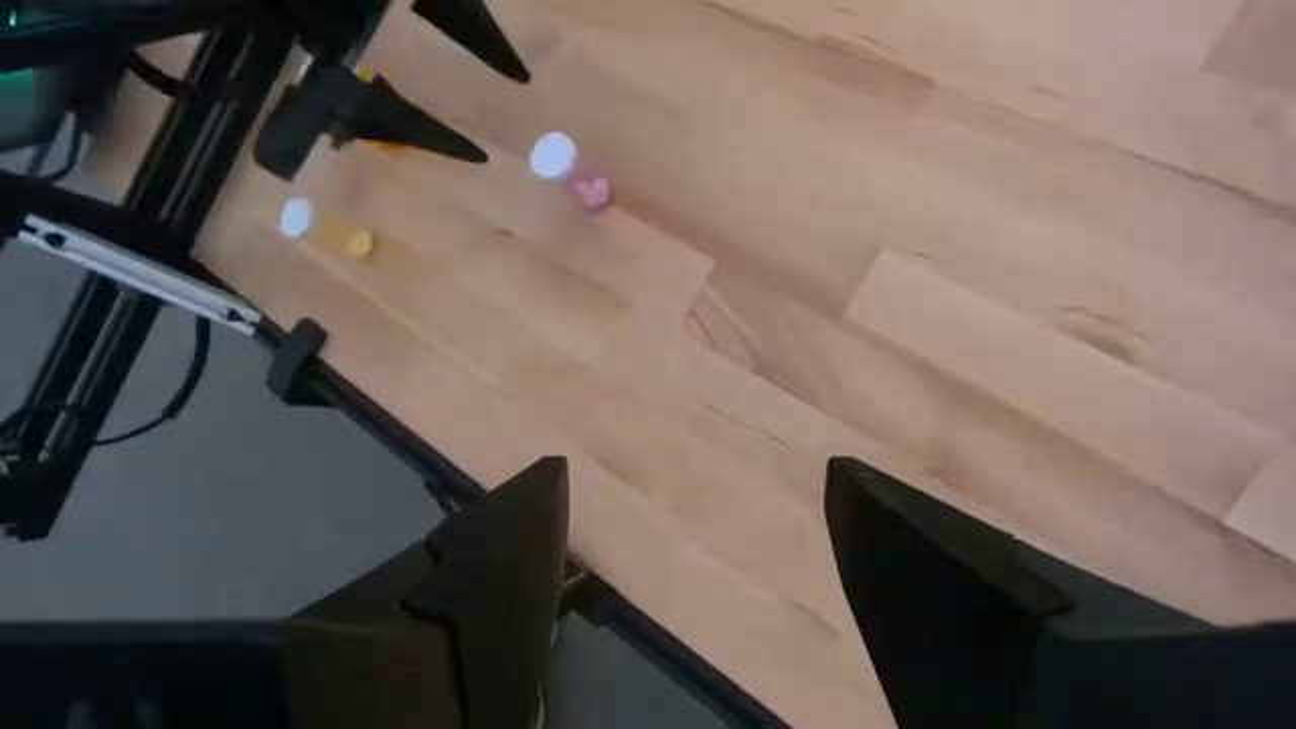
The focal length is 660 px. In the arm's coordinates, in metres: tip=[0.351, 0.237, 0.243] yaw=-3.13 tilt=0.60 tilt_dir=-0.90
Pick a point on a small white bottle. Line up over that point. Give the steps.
Small white bottle: at (559, 165)
Going straight down, the gripper lands at: (847, 453)
Error right in the image ≈ -0.140 m
Error up in the image ≈ 0.154 m
Image right, in the arm's axes = (cos(yaw), sin(yaw)) = (cos(-3.13), sin(-3.13)) = (-1.000, -0.012)
Image up, in the arm's axes = (-sin(yaw), cos(yaw)) = (0.012, -1.000)
Move = error right × image right + error up × image up = -0.140 × (-1.000, -0.012) + 0.154 × (0.012, -1.000) = (0.142, -0.152) m
Goal = tip + move = (0.351, 0.237) + (0.142, -0.152) = (0.493, 0.085) m
Distance to move = √(0.142² + (-0.152)²) = 0.208 m
Already lined up (within 0.02 m)? 0.208 ≥ 0.02, so no
